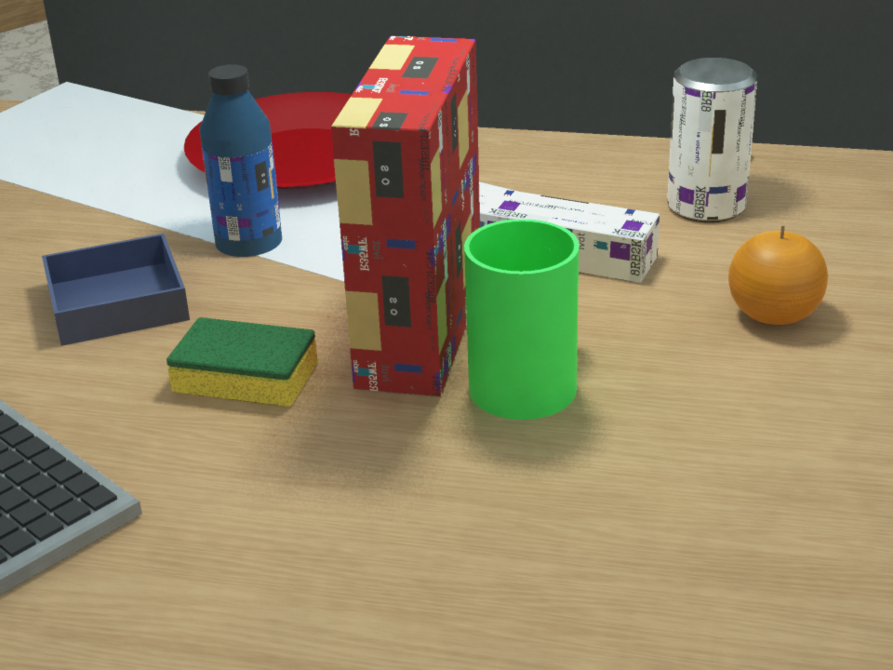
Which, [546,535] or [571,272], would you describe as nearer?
[546,535]

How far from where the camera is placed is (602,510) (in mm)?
866

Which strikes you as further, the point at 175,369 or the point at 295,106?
the point at 295,106

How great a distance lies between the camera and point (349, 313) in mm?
952

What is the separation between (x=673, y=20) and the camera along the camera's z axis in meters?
1.573

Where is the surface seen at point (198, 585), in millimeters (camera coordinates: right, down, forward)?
(-144, 145, 822)

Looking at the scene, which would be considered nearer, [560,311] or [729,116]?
[560,311]

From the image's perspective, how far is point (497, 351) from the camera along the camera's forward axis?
926 mm

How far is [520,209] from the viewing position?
3.686ft

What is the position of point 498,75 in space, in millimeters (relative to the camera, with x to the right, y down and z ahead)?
(60, -302, 1652)

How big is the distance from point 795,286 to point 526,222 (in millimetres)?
202

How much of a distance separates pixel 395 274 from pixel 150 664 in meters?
0.299

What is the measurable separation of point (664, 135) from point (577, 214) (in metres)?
0.570

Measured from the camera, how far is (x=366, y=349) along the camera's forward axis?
965 mm

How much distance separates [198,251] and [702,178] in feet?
1.367

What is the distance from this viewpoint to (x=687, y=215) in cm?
117.7

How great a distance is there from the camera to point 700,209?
1.169m
